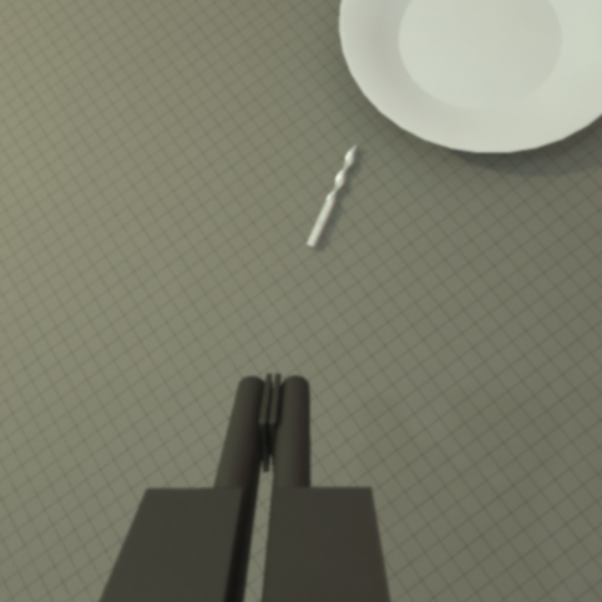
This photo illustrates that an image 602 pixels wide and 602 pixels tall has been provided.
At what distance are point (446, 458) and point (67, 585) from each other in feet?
0.800

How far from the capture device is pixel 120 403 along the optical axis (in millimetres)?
285

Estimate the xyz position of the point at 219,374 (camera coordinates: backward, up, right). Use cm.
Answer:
(-28.1, -4.7, -5.2)

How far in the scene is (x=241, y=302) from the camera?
286mm

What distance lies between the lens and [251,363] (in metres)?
0.281

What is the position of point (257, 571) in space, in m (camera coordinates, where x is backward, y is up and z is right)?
(-0.264, -0.160, -0.026)

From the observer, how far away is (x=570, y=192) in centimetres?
27.5

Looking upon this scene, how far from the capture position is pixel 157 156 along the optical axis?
0.306 metres

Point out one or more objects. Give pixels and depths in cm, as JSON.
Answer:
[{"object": "plate", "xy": [494, 34], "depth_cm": 29.0}]

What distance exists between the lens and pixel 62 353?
293 millimetres

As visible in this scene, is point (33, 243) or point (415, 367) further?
point (33, 243)

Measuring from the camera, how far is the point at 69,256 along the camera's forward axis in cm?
30.2

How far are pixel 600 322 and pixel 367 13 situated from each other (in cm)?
25.1

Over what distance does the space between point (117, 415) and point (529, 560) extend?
0.260 metres

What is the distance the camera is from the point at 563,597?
0.248 metres

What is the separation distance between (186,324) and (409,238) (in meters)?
0.157

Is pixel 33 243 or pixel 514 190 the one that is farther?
pixel 33 243
